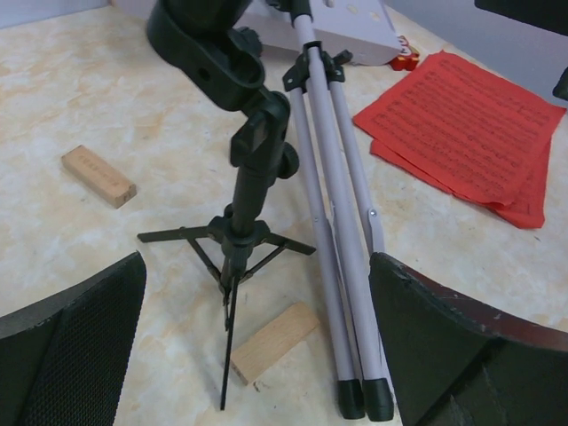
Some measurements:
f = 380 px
The approach depth from the fingertips to the small black tripod @ column 213, row 51 is about 7.1 centimeters.
For alignment with the small black tripod @ column 213, row 51, the direction of travel is left.
Measured from the camera, the tan wooden block @ column 106, row 181 is 35.5 centimeters away.
Measured left/right from the fingertips, the tan wooden block @ column 106, row 181 sits 14.1 centimeters left.
